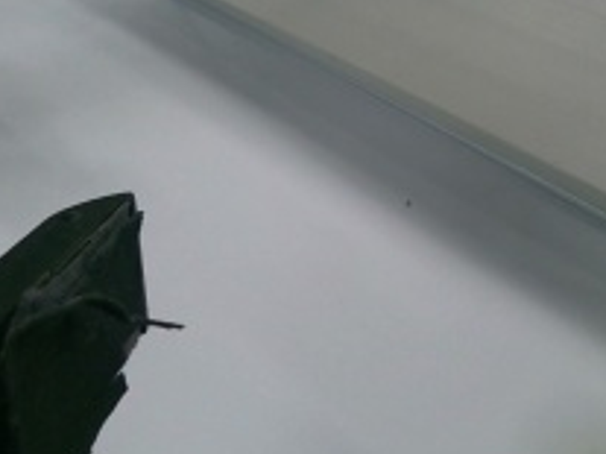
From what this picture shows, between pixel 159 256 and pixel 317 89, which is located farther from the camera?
pixel 317 89

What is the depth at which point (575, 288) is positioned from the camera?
224mm

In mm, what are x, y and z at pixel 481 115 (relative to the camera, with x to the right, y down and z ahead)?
(76, -47, 262)

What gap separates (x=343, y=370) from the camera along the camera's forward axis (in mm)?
222

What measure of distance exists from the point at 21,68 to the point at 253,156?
0.170 metres

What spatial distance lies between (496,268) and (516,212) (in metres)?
0.028

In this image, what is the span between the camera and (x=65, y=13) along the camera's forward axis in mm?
407

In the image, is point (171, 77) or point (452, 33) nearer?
point (452, 33)

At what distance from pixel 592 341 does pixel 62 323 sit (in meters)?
0.188

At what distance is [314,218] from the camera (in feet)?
0.872

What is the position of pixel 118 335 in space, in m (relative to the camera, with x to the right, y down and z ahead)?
(-0.023, 0.014, 0.084)

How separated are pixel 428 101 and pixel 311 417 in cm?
14.2

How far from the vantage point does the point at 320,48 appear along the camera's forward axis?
0.313 meters

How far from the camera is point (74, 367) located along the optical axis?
0.073 metres

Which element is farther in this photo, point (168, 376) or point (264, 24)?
point (264, 24)

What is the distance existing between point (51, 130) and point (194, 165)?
3.47 inches

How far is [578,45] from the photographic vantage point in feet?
0.919

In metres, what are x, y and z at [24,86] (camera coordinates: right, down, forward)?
(-0.154, -0.079, 0.362)

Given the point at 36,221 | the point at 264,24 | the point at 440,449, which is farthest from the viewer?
the point at 264,24

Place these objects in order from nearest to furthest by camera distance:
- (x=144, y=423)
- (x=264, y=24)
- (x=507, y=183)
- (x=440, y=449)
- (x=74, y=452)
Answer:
(x=74, y=452)
(x=440, y=449)
(x=144, y=423)
(x=507, y=183)
(x=264, y=24)

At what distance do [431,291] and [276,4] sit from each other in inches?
7.61

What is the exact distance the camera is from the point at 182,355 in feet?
0.780

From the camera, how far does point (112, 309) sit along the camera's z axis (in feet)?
0.268
